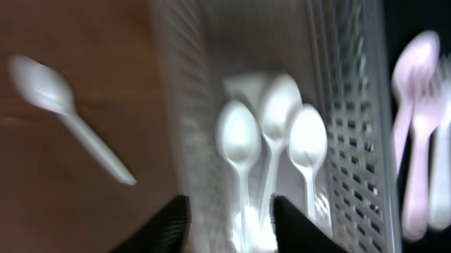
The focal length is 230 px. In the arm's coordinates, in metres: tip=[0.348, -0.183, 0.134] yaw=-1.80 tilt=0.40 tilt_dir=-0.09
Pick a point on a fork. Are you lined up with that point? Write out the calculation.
Fork: at (430, 105)
Going straight down, the gripper lands at: (234, 152)
Error right in the picture: about 0.180 m
Error up in the picture: about 0.049 m
Picture right, in the arm's axes = (cos(yaw), sin(yaw)) = (cos(-1.80), sin(-1.80)) = (-0.227, -0.974)
Picture up, in the arm's axes = (-sin(yaw), cos(yaw)) = (0.974, -0.227)
Move = error right * picture right + error up * picture up = 0.180 * (-0.227, -0.974) + 0.049 * (0.974, -0.227) = (0.007, -0.186) m
Target = tip + move = (0.348, -0.183) + (0.007, -0.186) = (0.355, -0.369) m
Length of the move = sqrt(0.007^2 + (-0.186)^2) = 0.186 m
Lined up (within 0.02 m)? 0.186 >= 0.02, so no
